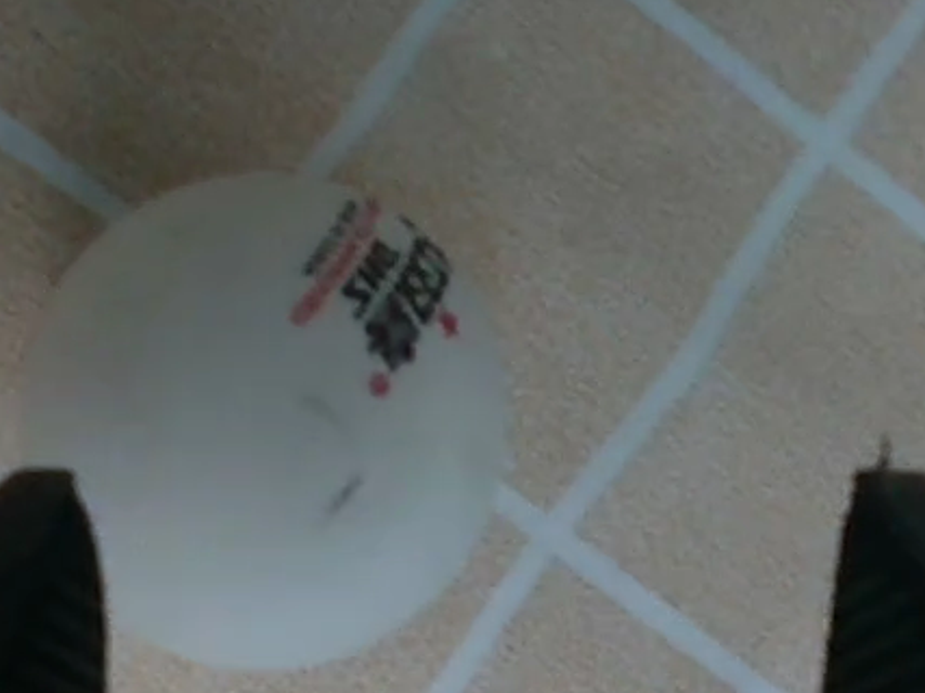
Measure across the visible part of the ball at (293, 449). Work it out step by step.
True span ≈ 3.8 cm
Edges: (166, 195), (386, 635)
Span in pixels = √((386 − 166)² + (635 − 195)²) = 492 px
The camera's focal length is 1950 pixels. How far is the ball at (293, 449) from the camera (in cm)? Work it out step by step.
Depth = focal length × true span ÷ span in pixels = 1950 × 3.8 ÷ 492 = 15.1 cm
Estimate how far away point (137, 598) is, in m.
0.15
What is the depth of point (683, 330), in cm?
18.9
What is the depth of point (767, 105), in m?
0.19
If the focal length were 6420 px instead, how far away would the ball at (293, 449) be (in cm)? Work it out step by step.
Depth = focal length × true span ÷ span in pixels = 6420 × 3.8 ÷ 492 = 49.6 cm
